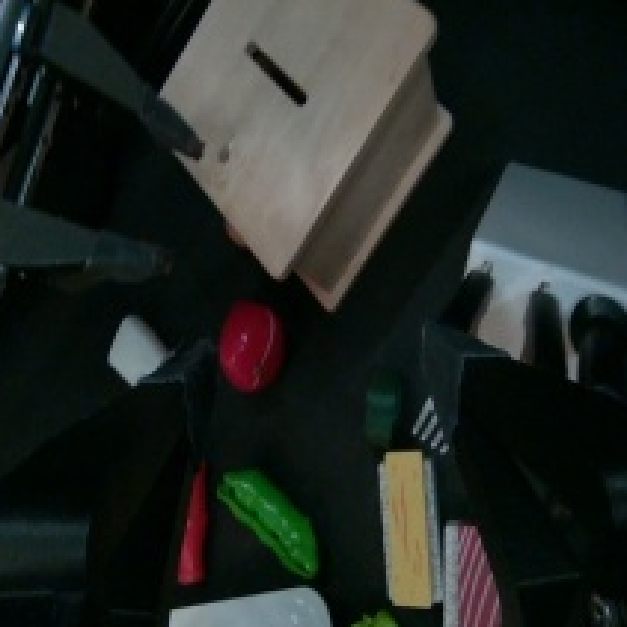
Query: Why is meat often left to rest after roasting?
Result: So it keeps more of its juices.
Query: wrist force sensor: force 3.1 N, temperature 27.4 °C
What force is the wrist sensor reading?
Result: 3.1 N
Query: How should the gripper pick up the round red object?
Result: Grip it gently around its sides.
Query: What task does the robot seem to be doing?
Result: It seems to be picking up or sorting small items on a dark surface, though nothing is clearly in its grip.
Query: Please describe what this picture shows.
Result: A dim view past dark gripper fingers shows a wooden piece with a slot, a round red object, a green pepper-shaped item, a grey box with black parts sticking out and several small coloured objects on a dark surface.
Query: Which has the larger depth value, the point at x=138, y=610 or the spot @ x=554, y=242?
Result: the spot @ x=554, y=242
